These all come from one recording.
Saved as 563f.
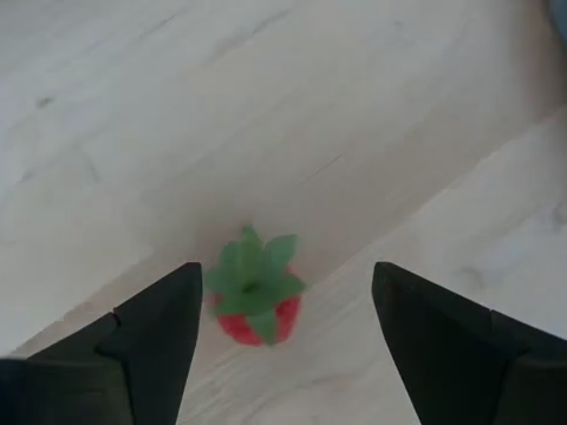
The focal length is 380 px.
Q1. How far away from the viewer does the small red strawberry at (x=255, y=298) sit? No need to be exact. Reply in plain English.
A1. Looking through the camera, the small red strawberry at (x=255, y=298) is about 13 cm away.

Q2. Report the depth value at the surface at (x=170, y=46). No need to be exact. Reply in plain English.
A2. Measured from the camera, the surface at (x=170, y=46) is 14 cm away.

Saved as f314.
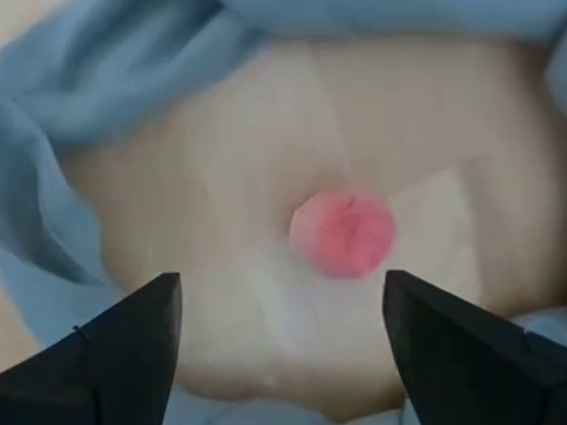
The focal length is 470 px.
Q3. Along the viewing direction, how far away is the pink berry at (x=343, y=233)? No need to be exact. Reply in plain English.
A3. The estimated depth of the pink berry at (x=343, y=233) from the camera is 14 cm.

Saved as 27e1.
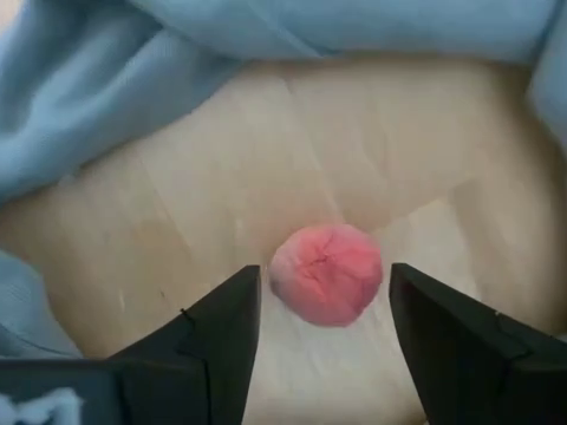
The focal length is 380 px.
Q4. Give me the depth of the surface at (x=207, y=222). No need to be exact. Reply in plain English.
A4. Along the camera's viewing axis, the surface at (x=207, y=222) is 11 cm out.

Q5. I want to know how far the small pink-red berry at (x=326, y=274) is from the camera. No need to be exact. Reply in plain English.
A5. The camera is separated from the small pink-red berry at (x=326, y=274) by 10 cm.

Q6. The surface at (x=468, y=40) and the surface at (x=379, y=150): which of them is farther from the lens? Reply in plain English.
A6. Of the surface at (x=468, y=40) and the surface at (x=379, y=150), the more remote from the camera is the surface at (x=379, y=150).

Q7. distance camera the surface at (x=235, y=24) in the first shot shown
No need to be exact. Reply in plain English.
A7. Measured from the camera, the surface at (x=235, y=24) in the first shot shown is 15 cm away.

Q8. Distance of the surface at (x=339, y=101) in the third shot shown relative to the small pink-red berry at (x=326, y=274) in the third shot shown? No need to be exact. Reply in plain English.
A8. The distance of the small pink-red berry at (x=326, y=274) in the third shot shown from the surface at (x=339, y=101) in the third shot shown is about 5 cm.

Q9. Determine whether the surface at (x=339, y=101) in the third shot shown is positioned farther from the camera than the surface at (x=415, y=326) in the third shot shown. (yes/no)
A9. yes

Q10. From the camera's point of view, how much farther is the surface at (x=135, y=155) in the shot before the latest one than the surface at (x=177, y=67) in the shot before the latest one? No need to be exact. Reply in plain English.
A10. The depth gap between the surface at (x=177, y=67) in the shot before the latest one and the farther surface at (x=135, y=155) in the shot before the latest one is 2 cm.

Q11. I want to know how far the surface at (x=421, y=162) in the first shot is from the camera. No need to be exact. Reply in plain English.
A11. From the lens, the surface at (x=421, y=162) in the first shot is about 16 cm away.

